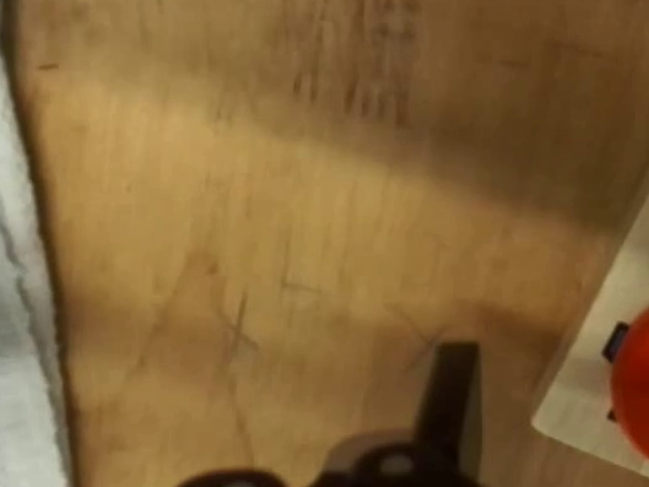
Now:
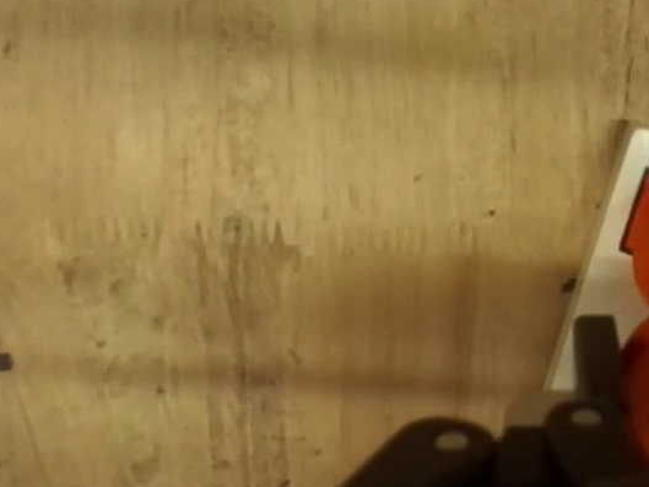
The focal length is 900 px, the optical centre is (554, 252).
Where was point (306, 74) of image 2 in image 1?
out of view
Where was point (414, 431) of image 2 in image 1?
on the gripper
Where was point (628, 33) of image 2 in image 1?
out of view
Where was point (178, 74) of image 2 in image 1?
out of view
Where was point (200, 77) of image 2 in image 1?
out of view
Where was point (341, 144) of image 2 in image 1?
out of view
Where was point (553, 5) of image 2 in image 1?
out of view
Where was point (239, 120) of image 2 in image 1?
out of view
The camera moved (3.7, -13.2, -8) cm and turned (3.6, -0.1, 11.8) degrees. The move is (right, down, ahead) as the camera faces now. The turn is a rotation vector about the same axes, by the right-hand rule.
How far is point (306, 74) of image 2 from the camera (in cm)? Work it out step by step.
Match in image 1: out of view, so can't triangulate
Estimated depth ≈ 21.3 cm
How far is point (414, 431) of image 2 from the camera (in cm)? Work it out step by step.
Match in image 1: it moves with the camera, so can't triangulate
Estimated depth ≈ 12.0 cm
